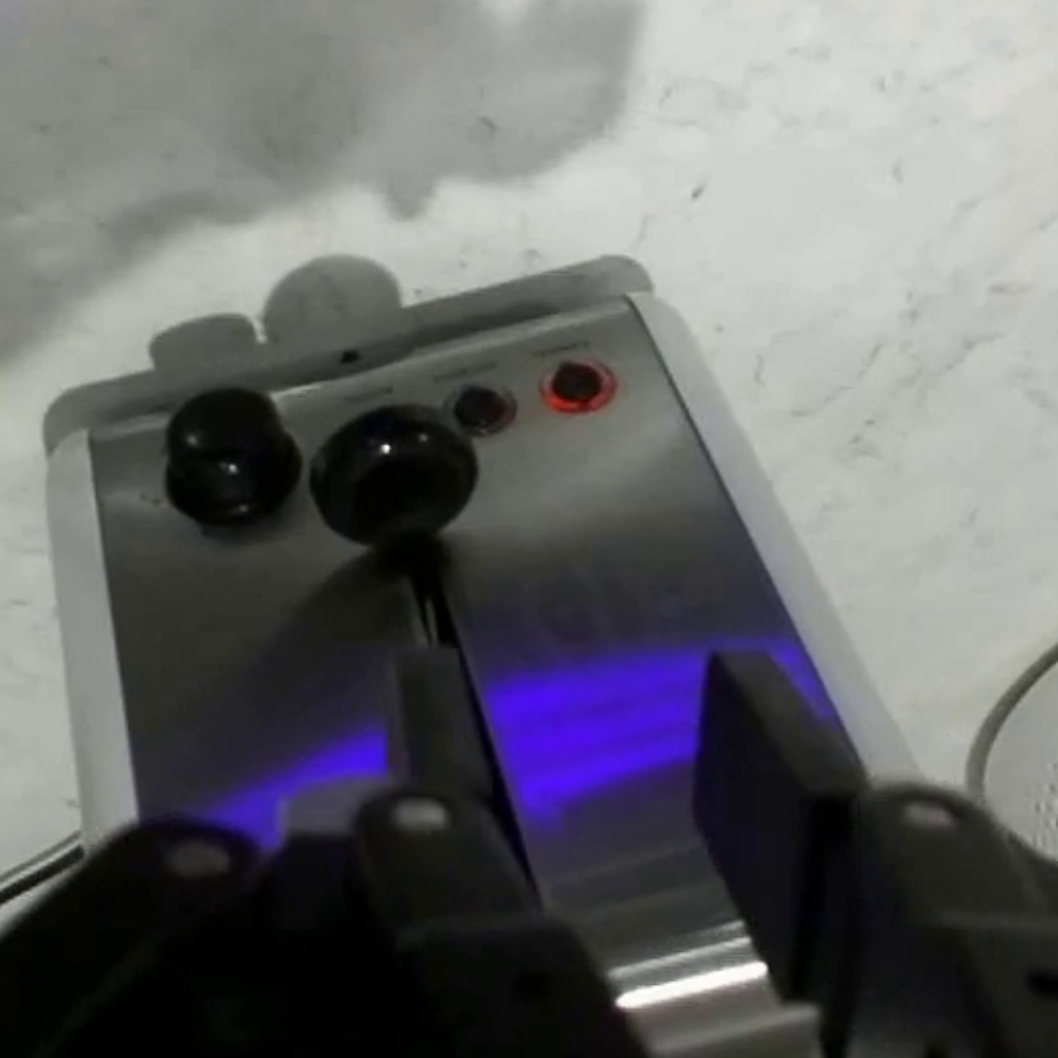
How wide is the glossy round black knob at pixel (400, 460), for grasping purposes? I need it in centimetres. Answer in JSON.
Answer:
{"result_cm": 3.1}
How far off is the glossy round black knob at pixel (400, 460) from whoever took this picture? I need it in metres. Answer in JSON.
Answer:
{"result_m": 0.293}
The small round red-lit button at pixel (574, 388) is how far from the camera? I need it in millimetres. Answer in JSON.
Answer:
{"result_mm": 338}
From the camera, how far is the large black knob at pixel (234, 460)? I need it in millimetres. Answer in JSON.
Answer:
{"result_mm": 316}
